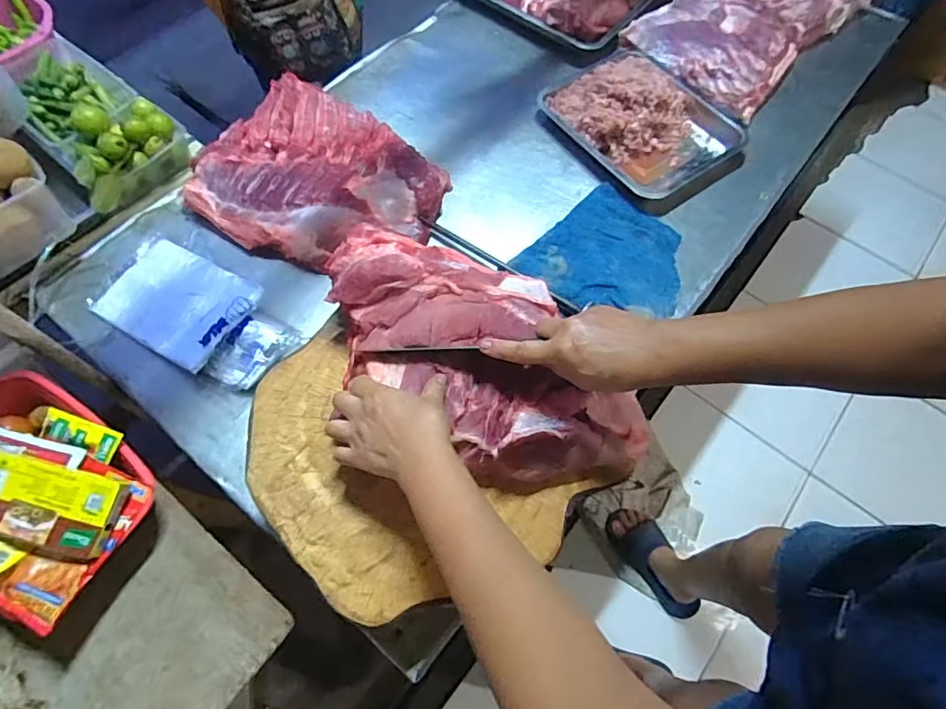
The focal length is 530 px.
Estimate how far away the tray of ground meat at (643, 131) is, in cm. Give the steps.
Endpoints: (587, 68), (709, 187)
Actual span ~ 29.7 cm
Apparent span = sqrt((709 - 587)**2 + (187 - 68)**2) = 170 px
Distance = focal length * actual span / apparent span = 530 * 29.7 / 170 = 92.6 cm
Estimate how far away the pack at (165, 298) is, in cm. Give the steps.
Endpoints: (125, 270), (227, 333)
Actual span ~ 17.0 cm
Apparent span = sqrt((227 - 125)**2 + (333 - 270)**2) = 120 px
Distance = focal length * actual span / apparent span = 530 * 17.0 / 120 = 75.1 cm
